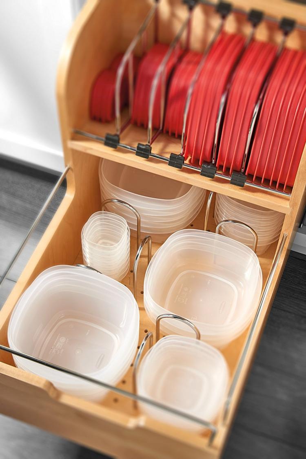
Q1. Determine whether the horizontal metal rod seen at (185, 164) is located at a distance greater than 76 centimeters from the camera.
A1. Yes

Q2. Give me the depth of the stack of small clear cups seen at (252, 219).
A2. 124.8 centimeters

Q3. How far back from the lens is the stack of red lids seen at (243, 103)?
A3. 108.1 centimeters

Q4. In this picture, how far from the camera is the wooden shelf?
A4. 113.1 centimeters

